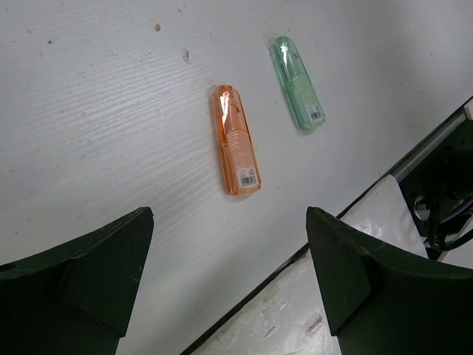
### Hey, which is nearer the camera, the green stick at [297, 82] or the orange stick at [236, 141]? Reply in plain English.
Of the green stick at [297, 82] and the orange stick at [236, 141], the one in front from the camera's view is the orange stick.

### Need to know if the point at [461, 219] is further from the camera than the point at [104, 284].
yes

### What's the camera's distance to the point at [333, 86], in cm? Reply in plain English.
Measured from the camera, the point at [333, 86] is 28.8 centimetres away.

### Let me know the depth of the point at [245, 325]. Measure in cm. Reply in plain English.
Looking through the camera, the point at [245, 325] is about 21.8 centimetres away.

### Which is at less depth: the point at [352, 343] or the point at [413, 36]? Reply in plain English.
Of the point at [352, 343] and the point at [413, 36], the shallower in depth is the point at [352, 343].

### How far from the camera would you say the point at [412, 29] is, in cm? Reply in plain English.
Along the camera's viewing axis, the point at [412, 29] is 36.6 centimetres out.

### Can you estimate how far the orange stick at [236, 141] is from the green stick at [297, 82], in cm? Reply in plain English.
As the crow flies, the green stick at [297, 82] to the orange stick at [236, 141] is 8.4 centimetres.

### how far is the point at [333, 86] from the point at [104, 284] in real life
Measure in cm. Reply in plain English.
The vector from the point at [104, 284] to the point at [333, 86] has a length of 27.0 centimetres.

